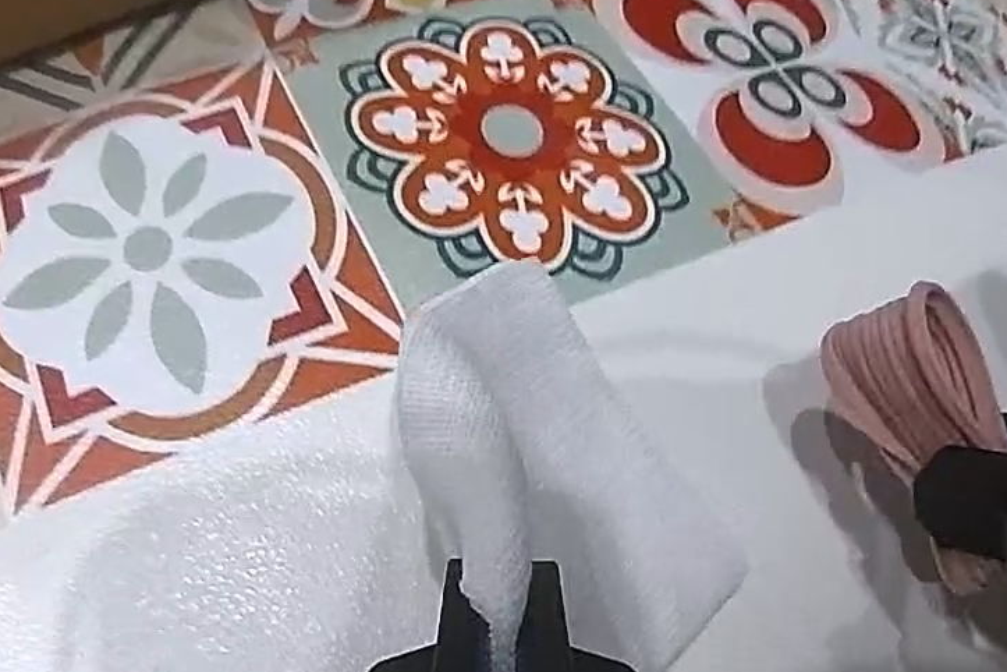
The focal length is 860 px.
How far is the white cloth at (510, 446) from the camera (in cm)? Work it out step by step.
Real size: about 7.7 cm
Edges: (416, 313), (667, 667)
Apparent size = sqrt((667 - 416)^2 + (667 - 313)^2) = 434 px
Depth = focal length * real size / apparent size = 860 * 7.7 / 434 = 15.3 cm
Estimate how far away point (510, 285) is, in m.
0.159
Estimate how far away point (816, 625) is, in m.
0.156
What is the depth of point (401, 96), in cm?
20.1
